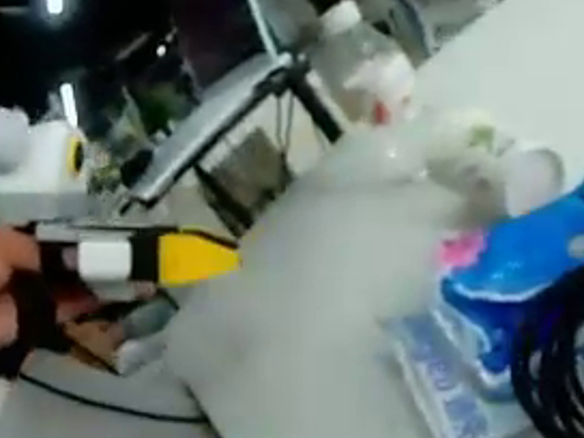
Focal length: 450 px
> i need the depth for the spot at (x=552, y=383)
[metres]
0.160
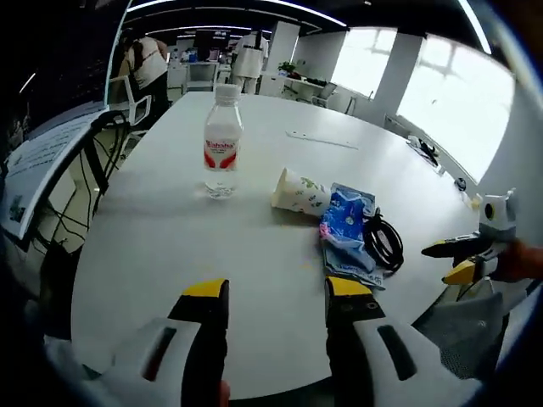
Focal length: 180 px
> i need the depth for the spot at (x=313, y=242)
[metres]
0.265
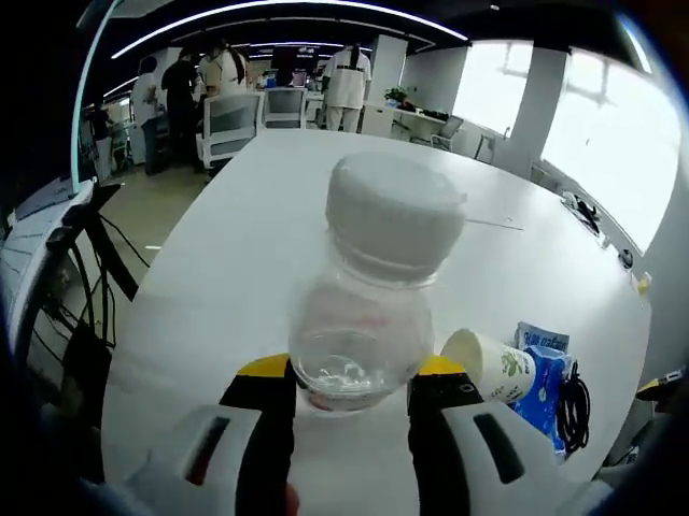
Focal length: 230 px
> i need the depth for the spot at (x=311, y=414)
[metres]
0.145
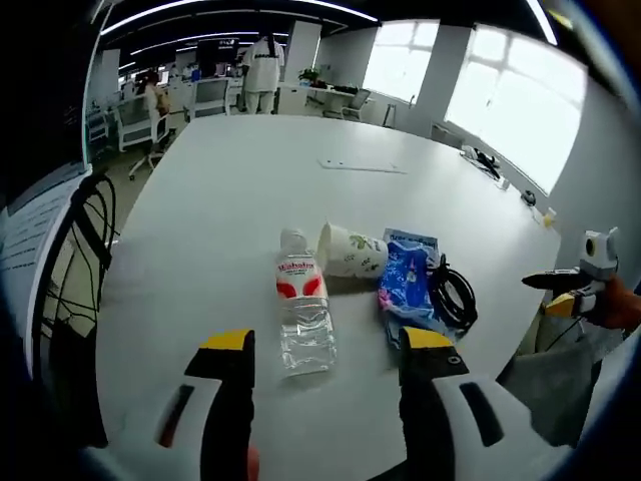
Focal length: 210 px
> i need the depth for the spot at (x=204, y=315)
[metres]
0.203
